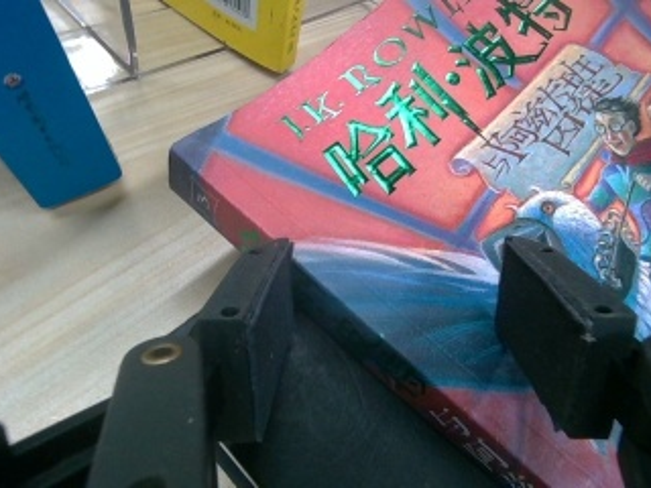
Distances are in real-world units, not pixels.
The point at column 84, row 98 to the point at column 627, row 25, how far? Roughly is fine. 188 mm
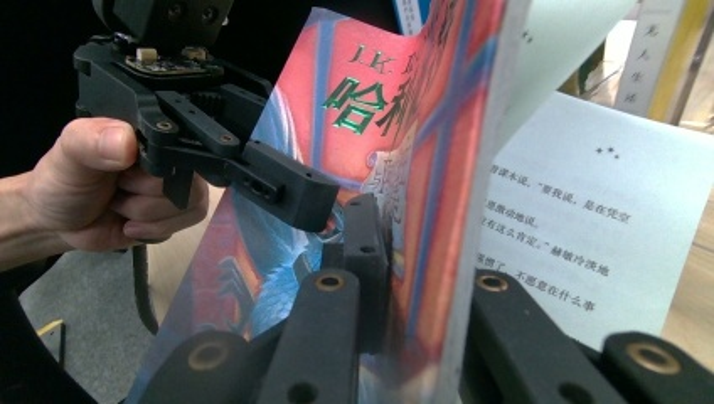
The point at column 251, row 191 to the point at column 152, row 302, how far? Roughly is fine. 235 mm
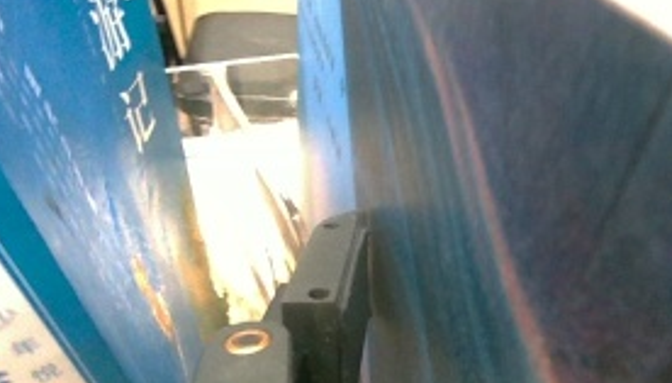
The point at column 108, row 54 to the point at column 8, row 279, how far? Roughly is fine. 119 mm
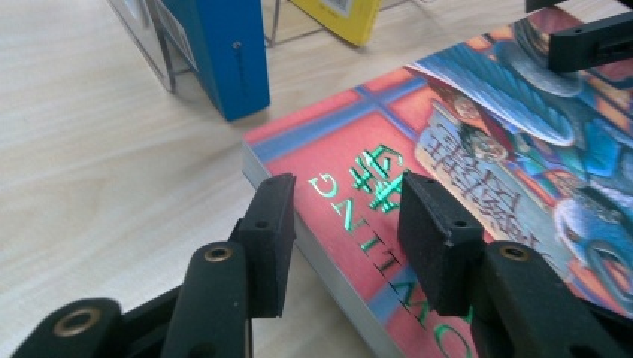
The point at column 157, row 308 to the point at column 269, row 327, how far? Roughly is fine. 90 mm
